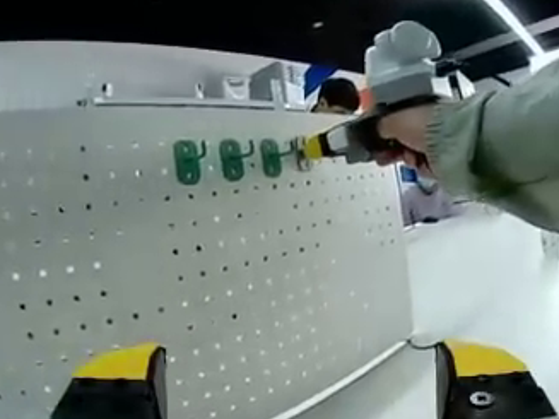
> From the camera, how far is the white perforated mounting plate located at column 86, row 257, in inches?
11.1
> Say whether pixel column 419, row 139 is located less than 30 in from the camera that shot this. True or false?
true
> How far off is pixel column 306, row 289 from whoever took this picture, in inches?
16.8
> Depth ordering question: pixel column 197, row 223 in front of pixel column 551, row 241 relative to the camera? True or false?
true
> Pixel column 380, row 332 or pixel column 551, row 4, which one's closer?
pixel column 380, row 332
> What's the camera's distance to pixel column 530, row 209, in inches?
8.6
